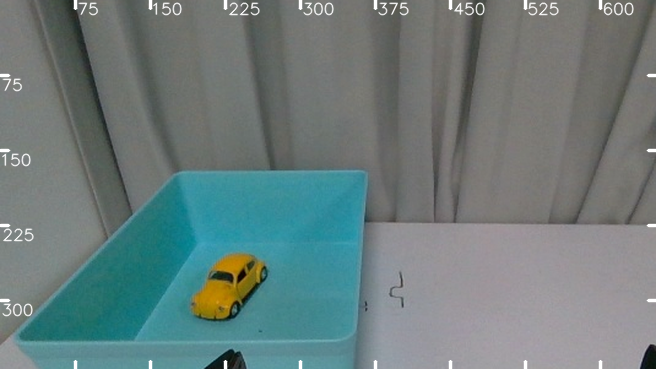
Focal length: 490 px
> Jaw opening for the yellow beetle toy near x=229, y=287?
4.5cm.
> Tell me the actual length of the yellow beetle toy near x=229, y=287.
8.3cm.
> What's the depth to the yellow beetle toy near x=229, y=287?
49.9cm.
